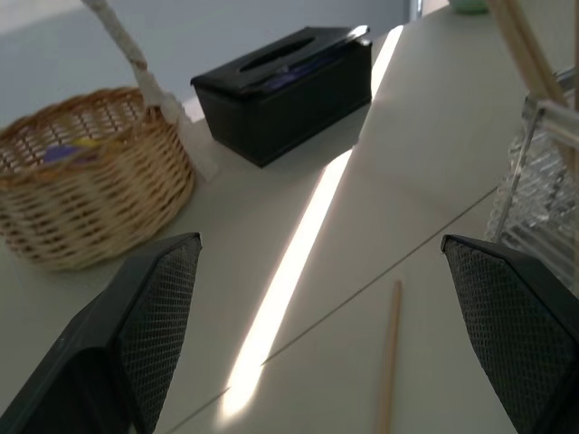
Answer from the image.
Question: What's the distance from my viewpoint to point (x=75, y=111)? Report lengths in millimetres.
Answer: 430 millimeters.

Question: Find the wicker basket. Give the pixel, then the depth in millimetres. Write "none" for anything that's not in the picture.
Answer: (x=81, y=180), 307 millimeters

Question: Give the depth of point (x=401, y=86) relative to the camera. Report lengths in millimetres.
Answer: 522 millimeters, roughly.

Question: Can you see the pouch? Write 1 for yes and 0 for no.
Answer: 0

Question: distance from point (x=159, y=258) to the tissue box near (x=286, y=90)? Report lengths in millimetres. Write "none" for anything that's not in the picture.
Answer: It's about 364 millimeters.

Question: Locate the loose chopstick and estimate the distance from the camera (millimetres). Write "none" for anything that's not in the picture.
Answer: (x=389, y=352), 237 millimeters

